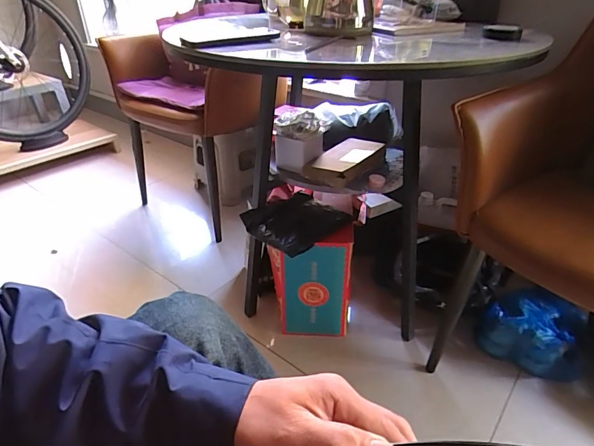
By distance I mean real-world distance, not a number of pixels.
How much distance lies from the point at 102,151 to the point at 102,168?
8.5 centimetres

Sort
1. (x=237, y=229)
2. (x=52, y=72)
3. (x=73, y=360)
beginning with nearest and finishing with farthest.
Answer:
(x=73, y=360) → (x=237, y=229) → (x=52, y=72)

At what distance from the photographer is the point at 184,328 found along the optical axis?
40.4cm

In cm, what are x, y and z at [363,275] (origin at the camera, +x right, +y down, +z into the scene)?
(20.5, 16.2, 125.8)

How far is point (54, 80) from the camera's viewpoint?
6.602 ft

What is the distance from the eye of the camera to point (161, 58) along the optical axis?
1334 mm

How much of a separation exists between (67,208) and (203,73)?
993 millimetres

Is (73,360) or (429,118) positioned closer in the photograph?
(73,360)

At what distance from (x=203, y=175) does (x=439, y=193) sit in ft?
3.060

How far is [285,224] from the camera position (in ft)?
3.077

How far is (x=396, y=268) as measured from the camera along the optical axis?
109.6cm

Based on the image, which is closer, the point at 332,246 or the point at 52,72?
the point at 332,246

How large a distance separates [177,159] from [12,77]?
754 mm

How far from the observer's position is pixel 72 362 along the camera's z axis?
319 millimetres

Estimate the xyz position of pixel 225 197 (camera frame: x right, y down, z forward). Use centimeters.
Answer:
(-28.4, -10.1, 160.4)

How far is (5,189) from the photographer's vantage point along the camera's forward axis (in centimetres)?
175.6

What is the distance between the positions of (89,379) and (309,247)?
60.3 cm

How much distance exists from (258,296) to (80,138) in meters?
1.373

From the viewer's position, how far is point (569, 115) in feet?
2.674

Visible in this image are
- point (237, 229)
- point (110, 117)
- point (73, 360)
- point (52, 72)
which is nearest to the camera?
point (73, 360)

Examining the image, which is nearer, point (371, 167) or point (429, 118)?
point (371, 167)

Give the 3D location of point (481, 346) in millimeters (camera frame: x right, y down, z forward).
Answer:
(445, 297, 974)

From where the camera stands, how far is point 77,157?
191.8 centimetres
